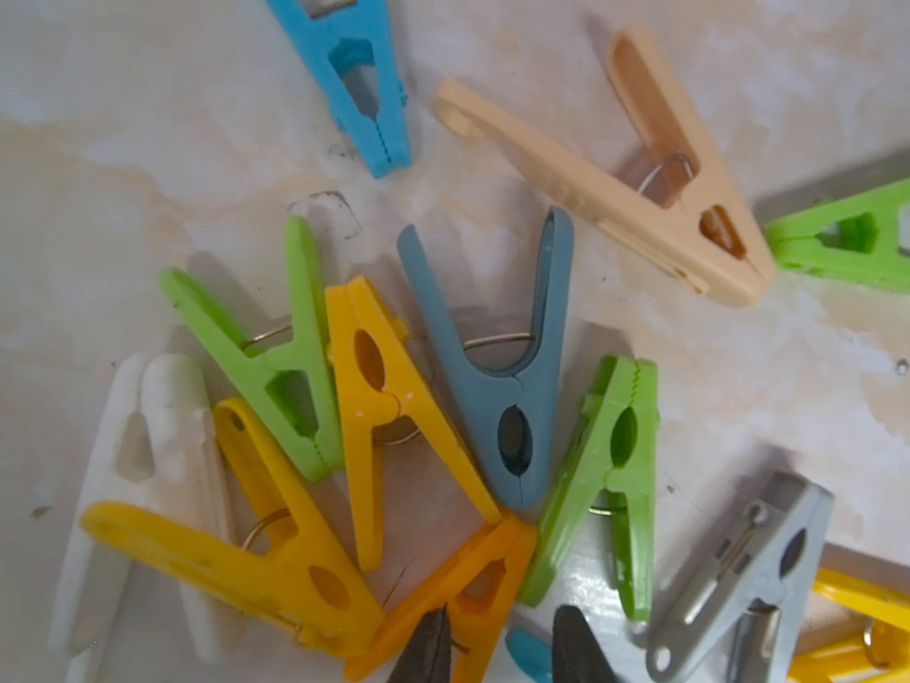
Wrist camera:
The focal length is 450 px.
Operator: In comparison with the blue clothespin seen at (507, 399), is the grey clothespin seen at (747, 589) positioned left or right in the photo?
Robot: right
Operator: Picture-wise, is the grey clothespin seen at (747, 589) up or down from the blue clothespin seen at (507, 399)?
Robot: down
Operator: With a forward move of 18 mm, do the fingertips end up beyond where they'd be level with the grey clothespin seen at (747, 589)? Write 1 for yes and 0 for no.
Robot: 1
